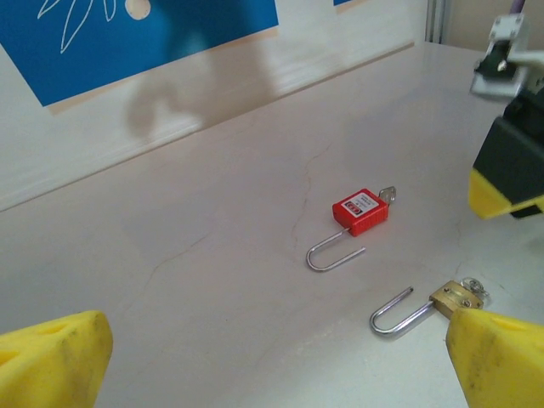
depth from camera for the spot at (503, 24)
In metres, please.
0.248
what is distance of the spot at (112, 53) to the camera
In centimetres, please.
51.0
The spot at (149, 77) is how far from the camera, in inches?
21.7
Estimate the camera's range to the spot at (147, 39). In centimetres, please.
52.3
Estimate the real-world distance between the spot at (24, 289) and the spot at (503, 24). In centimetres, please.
53.7
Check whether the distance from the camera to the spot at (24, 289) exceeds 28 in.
no
